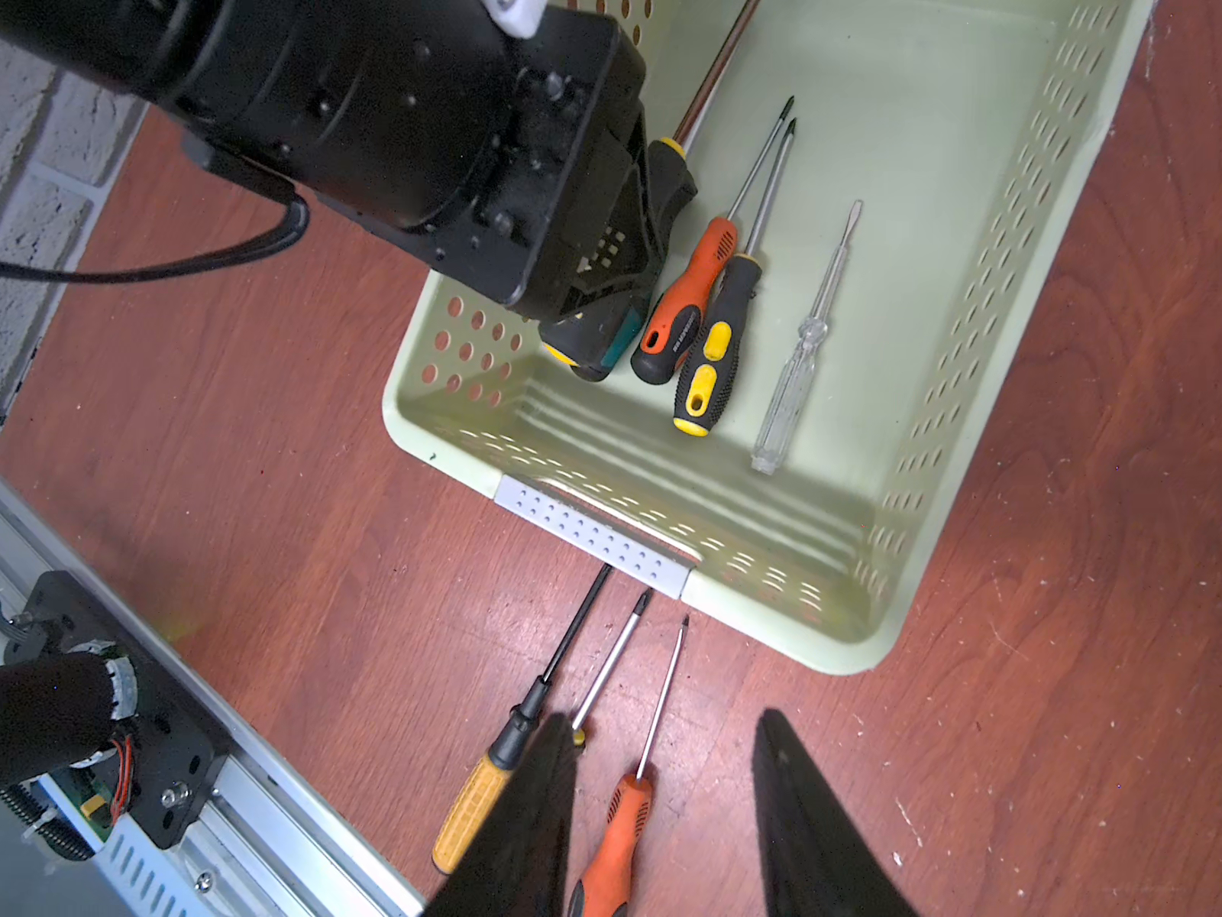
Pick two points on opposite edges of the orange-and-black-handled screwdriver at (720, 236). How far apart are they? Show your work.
Physical span ≈ 15.8 cm
Edge pixels: (644, 381), (794, 97)
Span in the image = √((794 - 644)² + (381 - 97)²) = 321 px
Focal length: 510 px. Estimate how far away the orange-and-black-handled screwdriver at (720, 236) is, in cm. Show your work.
Depth = focal length × physical span / span in the image = 510 × 15.8 / 321 = 25.1 cm
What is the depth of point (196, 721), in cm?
31.3
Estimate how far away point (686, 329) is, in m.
0.25
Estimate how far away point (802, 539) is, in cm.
24.5
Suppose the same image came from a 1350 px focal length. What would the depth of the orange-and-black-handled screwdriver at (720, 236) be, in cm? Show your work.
Depth = focal length × physical span / span in the image = 1350 × 15.8 / 321 = 66.4 cm
